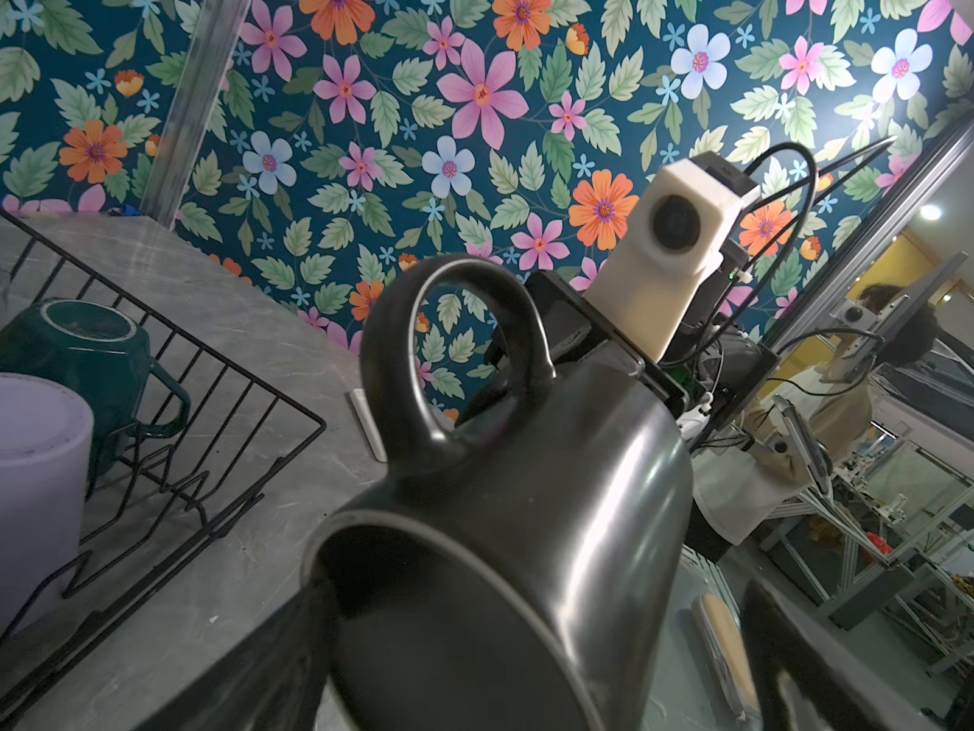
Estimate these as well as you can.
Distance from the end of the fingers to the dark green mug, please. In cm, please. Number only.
36.0
